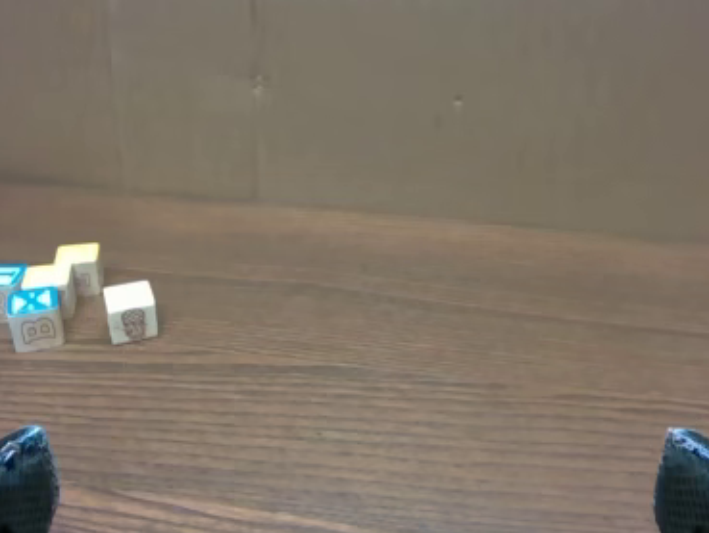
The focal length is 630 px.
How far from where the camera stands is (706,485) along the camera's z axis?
0.274 feet

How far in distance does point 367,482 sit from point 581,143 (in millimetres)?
399

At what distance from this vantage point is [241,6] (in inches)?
22.11

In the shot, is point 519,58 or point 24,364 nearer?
point 24,364

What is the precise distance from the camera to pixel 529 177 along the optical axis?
0.606 metres

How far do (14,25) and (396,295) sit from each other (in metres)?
0.462

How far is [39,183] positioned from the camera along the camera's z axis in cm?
67.3

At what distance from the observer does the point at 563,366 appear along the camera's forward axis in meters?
0.427

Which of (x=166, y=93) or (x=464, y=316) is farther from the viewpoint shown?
(x=166, y=93)

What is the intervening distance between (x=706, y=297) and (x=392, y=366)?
287 millimetres

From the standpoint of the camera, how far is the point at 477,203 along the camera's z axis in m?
0.626

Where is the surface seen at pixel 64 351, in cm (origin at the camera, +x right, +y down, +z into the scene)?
(-19.4, 5.6, 41.8)

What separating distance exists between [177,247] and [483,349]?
284 millimetres

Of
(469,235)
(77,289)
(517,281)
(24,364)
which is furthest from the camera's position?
(469,235)

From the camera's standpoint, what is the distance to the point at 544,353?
43.9 cm

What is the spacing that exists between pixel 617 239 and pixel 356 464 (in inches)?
15.45

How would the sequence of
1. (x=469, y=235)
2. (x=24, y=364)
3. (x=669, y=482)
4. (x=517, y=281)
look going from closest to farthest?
(x=669, y=482) → (x=24, y=364) → (x=517, y=281) → (x=469, y=235)

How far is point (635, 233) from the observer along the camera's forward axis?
0.620 metres

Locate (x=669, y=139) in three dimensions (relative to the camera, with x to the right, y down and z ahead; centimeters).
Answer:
(29.3, -11.8, 57.2)

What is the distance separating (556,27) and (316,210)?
28.4cm

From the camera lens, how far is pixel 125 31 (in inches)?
23.04

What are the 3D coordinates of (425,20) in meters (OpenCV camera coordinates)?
(0.064, -0.221, 0.549)

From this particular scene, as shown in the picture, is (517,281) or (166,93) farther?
(166,93)
